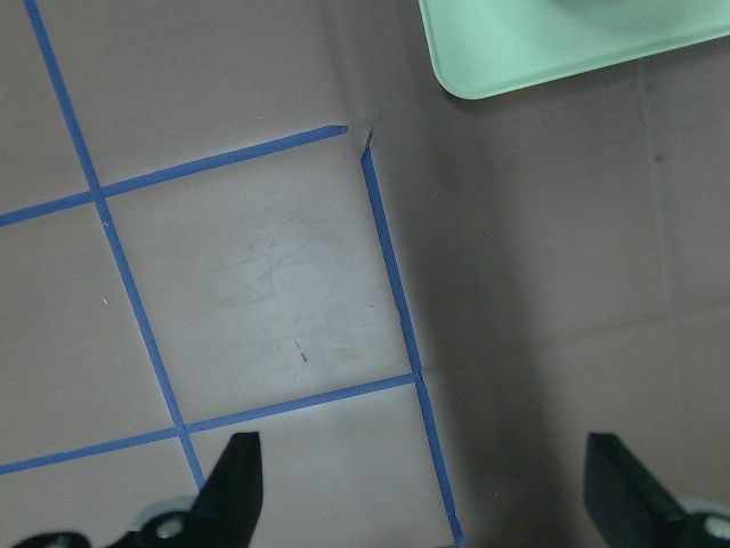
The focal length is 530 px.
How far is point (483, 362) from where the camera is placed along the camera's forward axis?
0.500 metres

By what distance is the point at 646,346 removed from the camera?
492 millimetres

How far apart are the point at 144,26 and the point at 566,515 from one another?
0.601 metres

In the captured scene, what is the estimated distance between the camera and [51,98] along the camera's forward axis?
0.455m

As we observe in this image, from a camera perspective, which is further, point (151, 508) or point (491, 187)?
point (151, 508)

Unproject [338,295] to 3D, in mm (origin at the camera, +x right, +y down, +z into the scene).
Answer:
(-28, 18, 488)

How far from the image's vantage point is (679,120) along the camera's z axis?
44.8 cm

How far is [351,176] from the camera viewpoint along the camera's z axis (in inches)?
18.29

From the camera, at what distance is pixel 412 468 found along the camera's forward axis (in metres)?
0.525

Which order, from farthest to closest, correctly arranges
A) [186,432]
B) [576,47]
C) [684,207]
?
1. [186,432]
2. [684,207]
3. [576,47]

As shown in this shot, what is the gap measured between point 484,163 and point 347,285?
0.533 feet

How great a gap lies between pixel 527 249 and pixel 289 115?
9.47 inches

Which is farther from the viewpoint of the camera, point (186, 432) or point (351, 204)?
point (186, 432)

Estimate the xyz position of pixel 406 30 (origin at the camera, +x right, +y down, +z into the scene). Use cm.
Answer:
(3.2, -20.4, 43.8)

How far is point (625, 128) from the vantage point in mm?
450

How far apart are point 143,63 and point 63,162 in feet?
0.374

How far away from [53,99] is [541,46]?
417 mm

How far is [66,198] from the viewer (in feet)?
1.554

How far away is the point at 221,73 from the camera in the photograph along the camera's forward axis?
44.8 cm

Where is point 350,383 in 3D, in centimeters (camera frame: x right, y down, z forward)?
(-1.7, 10.2, 50.7)

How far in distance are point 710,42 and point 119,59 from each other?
0.494 meters

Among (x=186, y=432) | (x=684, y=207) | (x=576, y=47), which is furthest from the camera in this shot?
(x=186, y=432)

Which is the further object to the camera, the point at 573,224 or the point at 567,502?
the point at 567,502
